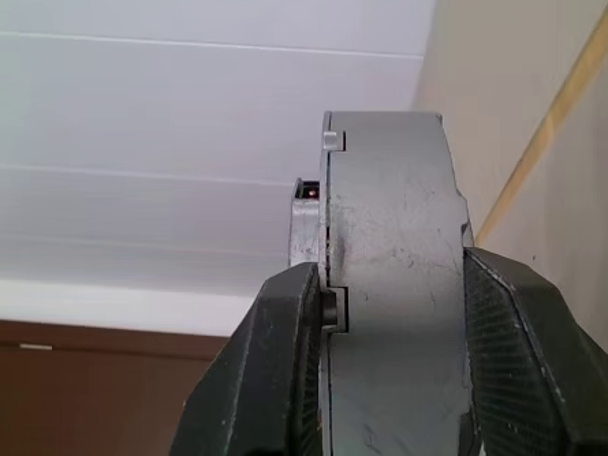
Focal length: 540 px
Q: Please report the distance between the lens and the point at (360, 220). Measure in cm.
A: Somewhere near 10.2 centimeters.
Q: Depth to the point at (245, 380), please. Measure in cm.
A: The point at (245, 380) sits about 6.7 centimeters away.
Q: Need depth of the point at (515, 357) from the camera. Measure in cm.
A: That's 7.0 centimeters.
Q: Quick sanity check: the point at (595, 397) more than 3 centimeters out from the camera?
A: yes
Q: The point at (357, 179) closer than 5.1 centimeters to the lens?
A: no
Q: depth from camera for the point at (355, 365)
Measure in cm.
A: About 9.7 centimeters from the camera.
